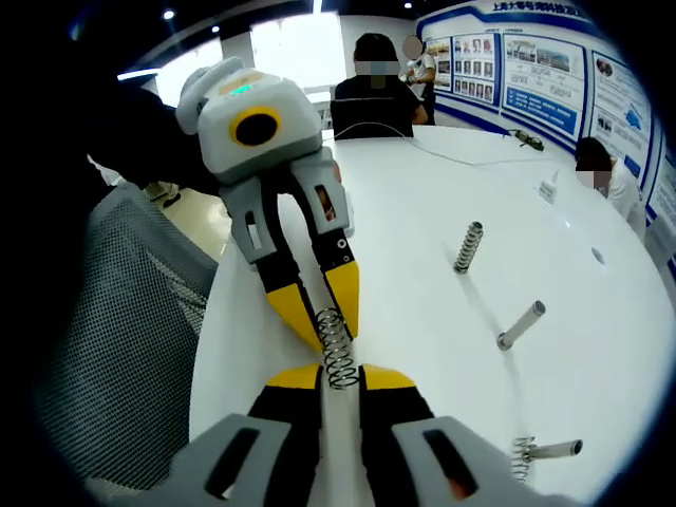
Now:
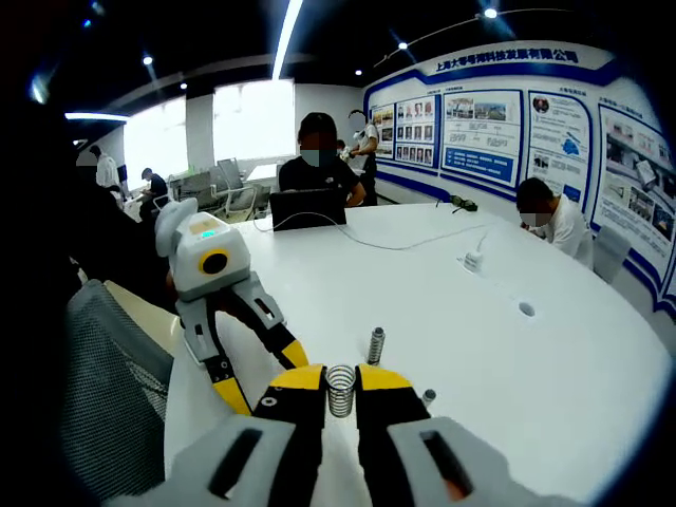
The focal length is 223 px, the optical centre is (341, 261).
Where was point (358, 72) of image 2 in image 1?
[408, 5]
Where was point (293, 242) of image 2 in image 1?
[357, 150]
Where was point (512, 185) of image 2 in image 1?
[575, 138]
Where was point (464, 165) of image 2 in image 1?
[526, 107]
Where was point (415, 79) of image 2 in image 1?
[471, 16]
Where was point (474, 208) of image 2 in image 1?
[540, 147]
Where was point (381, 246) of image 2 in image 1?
[454, 160]
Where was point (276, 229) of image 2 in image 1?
[337, 138]
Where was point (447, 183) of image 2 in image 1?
[508, 122]
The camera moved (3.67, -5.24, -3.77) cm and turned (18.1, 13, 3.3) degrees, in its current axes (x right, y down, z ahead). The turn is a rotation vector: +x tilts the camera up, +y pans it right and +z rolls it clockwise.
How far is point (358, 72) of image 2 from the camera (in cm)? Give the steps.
Match in image 1: (408, 5)
Lens distortion: too large to triangulate
Estimated depth ≈ 305.1 cm
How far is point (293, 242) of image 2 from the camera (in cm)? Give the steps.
Match in image 1: (357, 150)
Lens distortion: too large to triangulate
Estimated depth ≈ 57.5 cm
